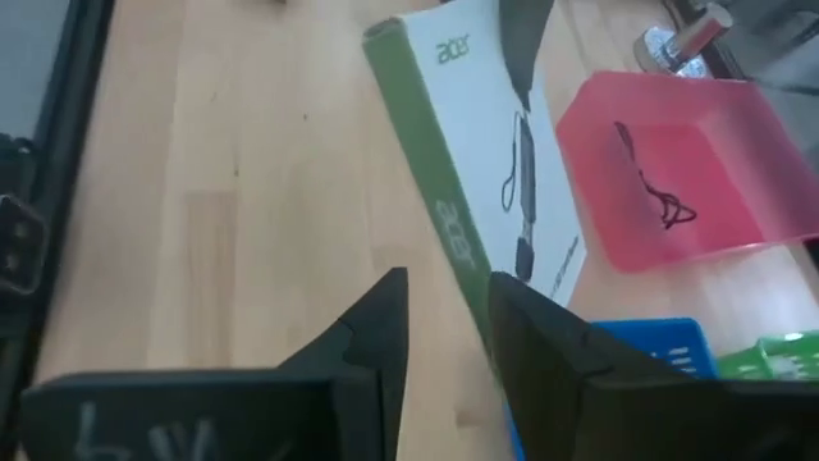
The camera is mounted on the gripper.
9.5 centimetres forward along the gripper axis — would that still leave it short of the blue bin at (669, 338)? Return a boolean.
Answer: True
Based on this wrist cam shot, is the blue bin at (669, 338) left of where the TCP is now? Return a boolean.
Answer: False
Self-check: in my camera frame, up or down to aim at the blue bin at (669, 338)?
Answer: Down
